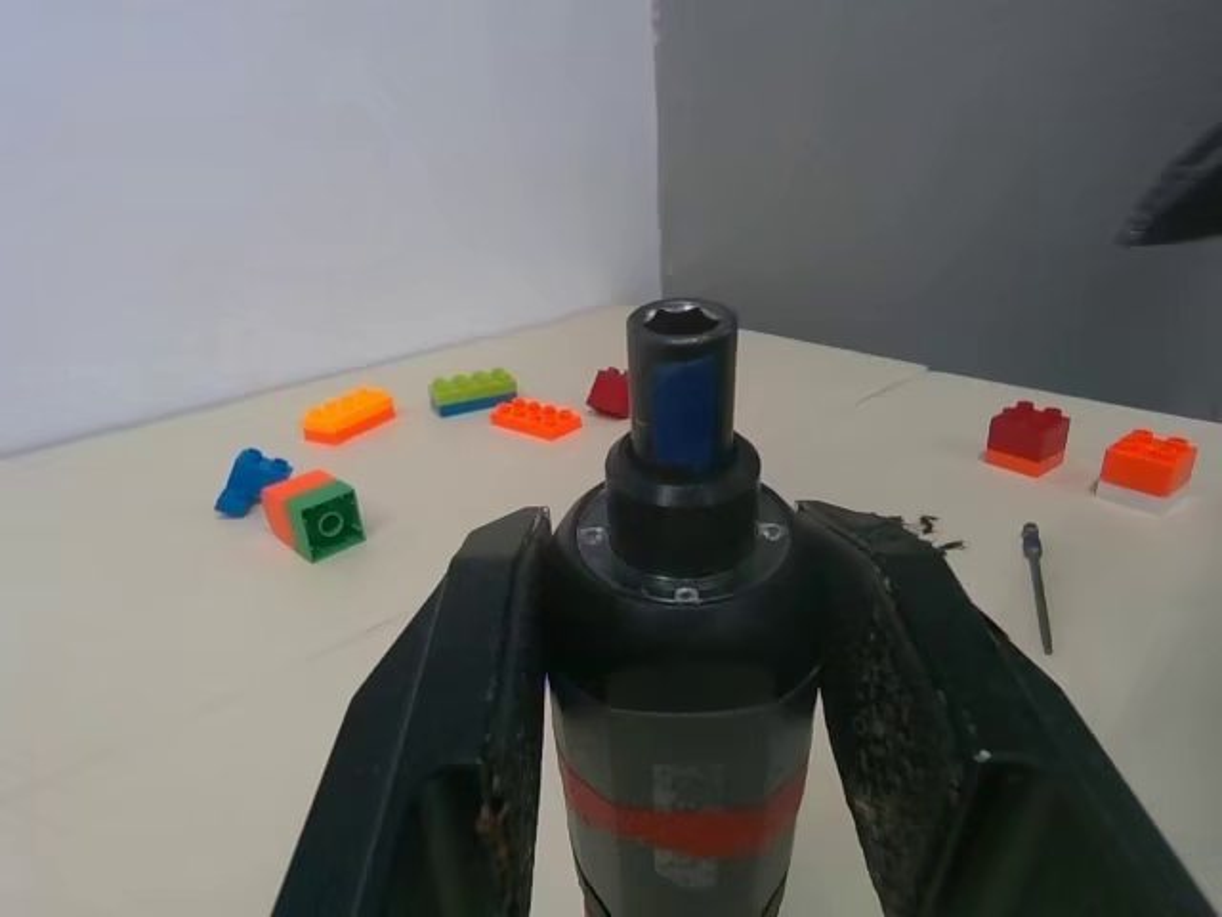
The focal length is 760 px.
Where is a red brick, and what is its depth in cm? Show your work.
Location: (1028, 434)
Endpoints: (992, 423), (1067, 440)
Apparent span = sqrt((1067 - 992)^2 + (440 - 423)^2) = 77 px
Real span: about 4.1 cm
Distance = focal length * real span / apparent span = 760 * 4.1 / 77 = 40.5 cm
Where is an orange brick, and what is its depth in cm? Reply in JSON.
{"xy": [1146, 463], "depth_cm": 37.4}
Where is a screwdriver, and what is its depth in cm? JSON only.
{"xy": [684, 574], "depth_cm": 8.0}
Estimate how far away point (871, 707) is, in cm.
7.3
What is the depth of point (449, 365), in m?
0.669
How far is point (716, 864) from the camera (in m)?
0.088
